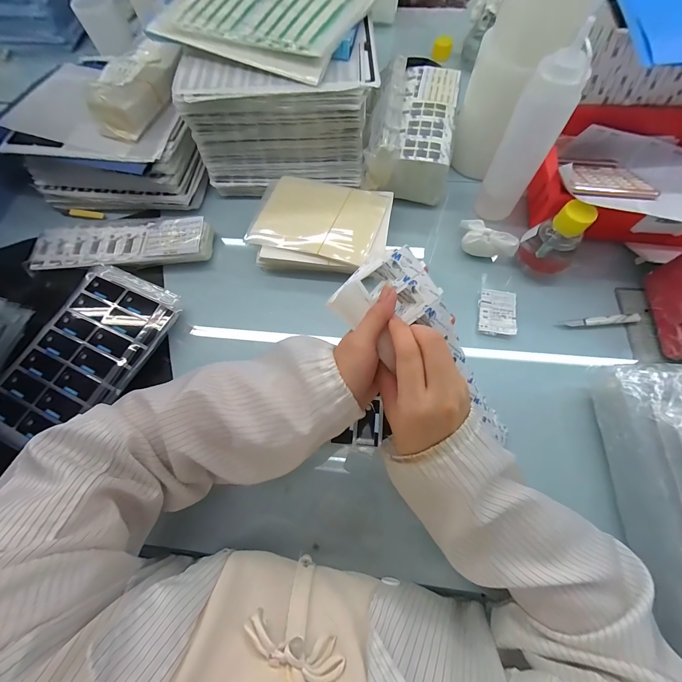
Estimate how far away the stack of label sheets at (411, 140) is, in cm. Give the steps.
Edge pixels: (428, 63), (397, 198)
True size across the line of sight ≈ 23.6 cm
Size in pixels = sqrt((428 - 397)^2 + (198 - 63)^2) = 139 px
Focal length ≈ 300 px
Distance from the camera = focal length * true size / size in pixels = 300 * 23.6 / 139 = 50.9 cm
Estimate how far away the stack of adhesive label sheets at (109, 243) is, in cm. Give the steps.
Edge pixels: (32, 250), (213, 241)
True size across the line of sight ≈ 30.1 cm
Size in pixels = sqrt((213 - 32)^2 + (250 - 241)^2) = 181 px
Distance from the camera = focal length * true size / size in pixels = 300 * 30.1 / 181 = 49.9 cm
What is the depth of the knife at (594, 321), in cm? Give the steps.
Edge pixels: (557, 325), (641, 317)
True size across the line of sight ≈ 11.9 cm
Size in pixels = sqrt((641 - 557)^2 + (325 - 317)^2) = 84 px
Distance from the camera = focal length * true size / size in pixels = 300 * 11.9 / 84 = 42.5 cm
